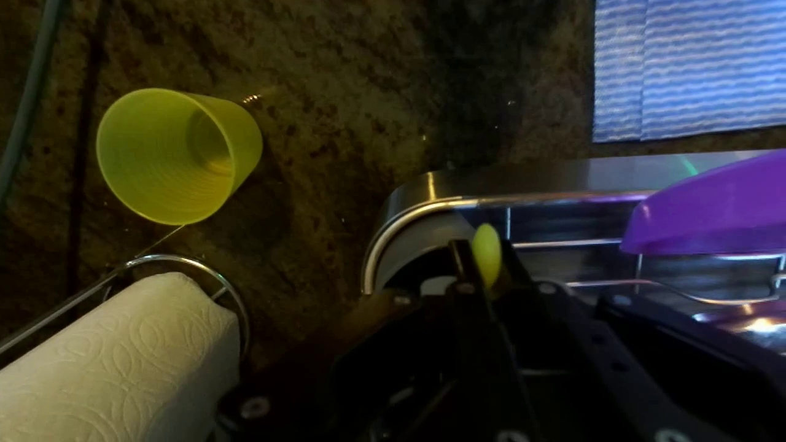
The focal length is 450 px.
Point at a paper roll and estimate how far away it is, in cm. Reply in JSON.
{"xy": [126, 378], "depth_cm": 25.2}
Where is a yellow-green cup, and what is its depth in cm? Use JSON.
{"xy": [178, 143], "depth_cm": 31.0}
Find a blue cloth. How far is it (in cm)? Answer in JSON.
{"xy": [691, 53], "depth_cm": 29.3}
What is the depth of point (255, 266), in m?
0.36
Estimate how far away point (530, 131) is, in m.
0.32
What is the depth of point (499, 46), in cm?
30.1
